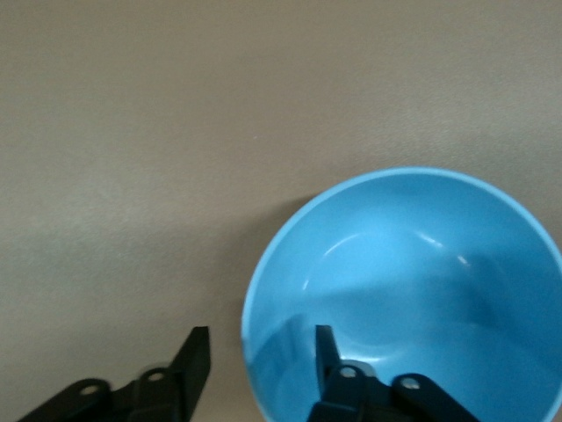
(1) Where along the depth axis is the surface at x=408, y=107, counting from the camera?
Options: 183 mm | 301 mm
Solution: 183 mm
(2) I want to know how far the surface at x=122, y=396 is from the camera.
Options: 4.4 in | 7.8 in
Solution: 4.4 in
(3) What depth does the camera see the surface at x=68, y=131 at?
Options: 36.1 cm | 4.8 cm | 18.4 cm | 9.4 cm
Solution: 18.4 cm
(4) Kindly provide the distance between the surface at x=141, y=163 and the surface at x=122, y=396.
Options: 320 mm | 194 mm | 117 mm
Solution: 117 mm
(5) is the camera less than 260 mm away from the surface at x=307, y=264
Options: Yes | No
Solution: Yes
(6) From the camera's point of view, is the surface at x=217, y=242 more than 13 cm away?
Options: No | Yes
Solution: Yes
